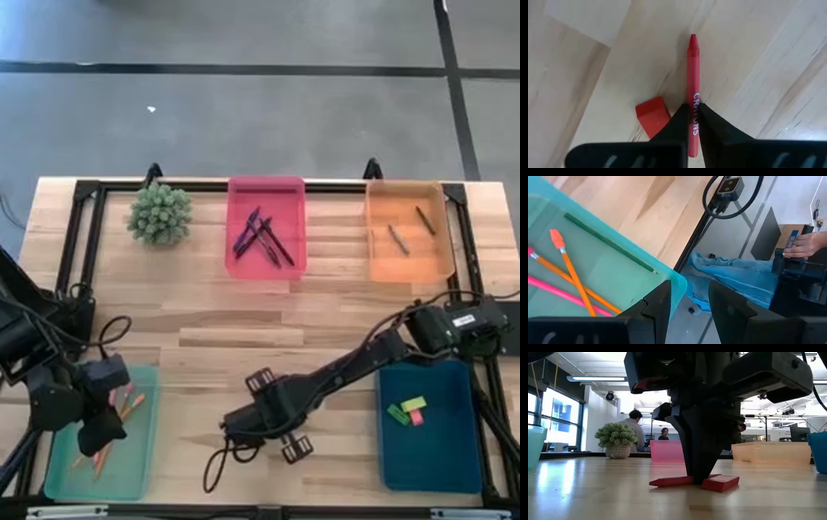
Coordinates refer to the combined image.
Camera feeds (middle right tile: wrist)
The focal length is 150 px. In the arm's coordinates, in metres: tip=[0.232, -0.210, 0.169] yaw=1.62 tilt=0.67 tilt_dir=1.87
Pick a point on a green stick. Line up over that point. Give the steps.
Green stick: pixel (608, 242)
Where the gripper would land: (617, 255)
Error right in the image: about -0.013 m
Error up in the image: about 0.025 m
Image right, in the arm's axes = (cos(yaw), sin(yaw)) = (cos(1.62), sin(1.62)) = (-0.049, 0.999)
Image up, in the arm's axes = (-sin(yaw), cos(yaw)) = (-0.999, -0.049)
Move = error right * image right + error up * image up = -0.013 * (-0.049, 0.999) + 0.025 * (-0.999, -0.049) = (-0.024, -0.014) m
Target = tip + move = (0.232, -0.210) + (-0.024, -0.014) = (0.208, -0.224) m
Length of the move = sqrt((-0.024)^2 + (-0.014)^2) = 0.028 m
Already lined up (within 0.02 m)? 0.028 >= 0.02, so no
